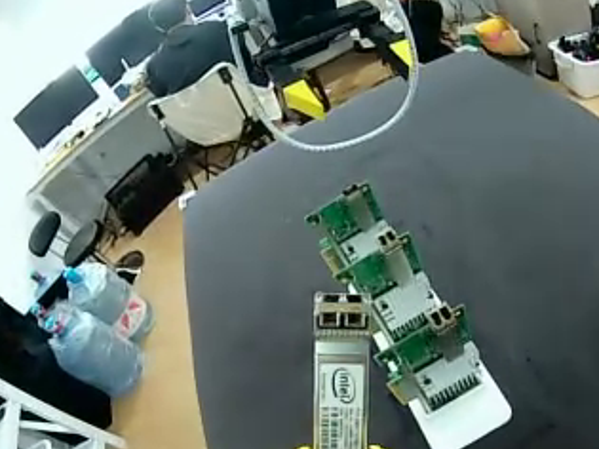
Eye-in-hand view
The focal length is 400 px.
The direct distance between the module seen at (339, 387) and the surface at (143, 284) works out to 220 centimeters.
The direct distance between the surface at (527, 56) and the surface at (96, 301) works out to 227 centimeters.
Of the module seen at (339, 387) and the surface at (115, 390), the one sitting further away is the surface at (115, 390).
